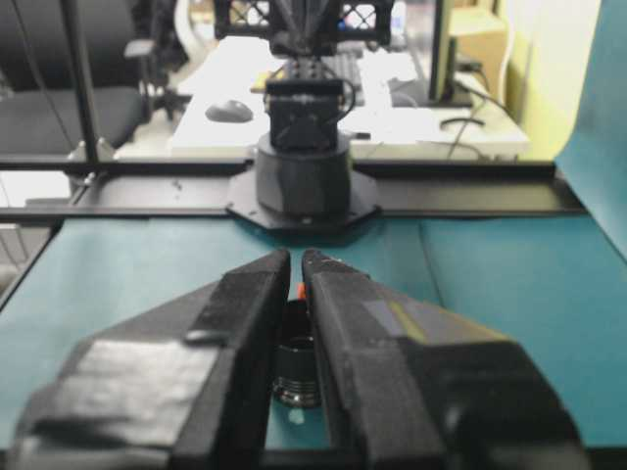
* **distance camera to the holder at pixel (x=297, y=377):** 49cm
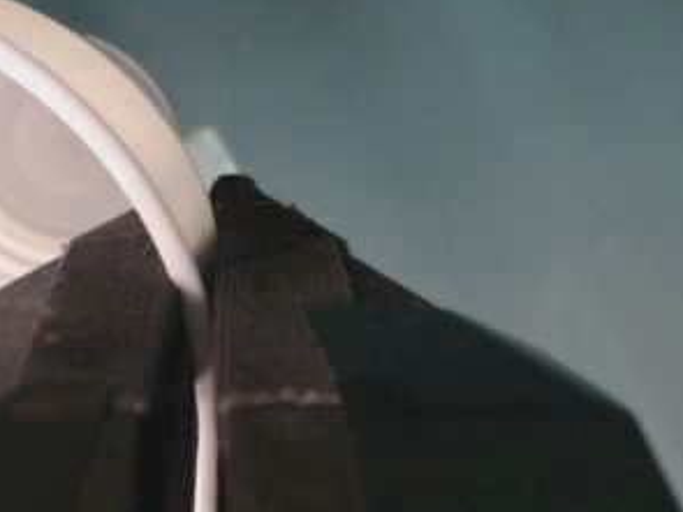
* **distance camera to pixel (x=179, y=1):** 32cm
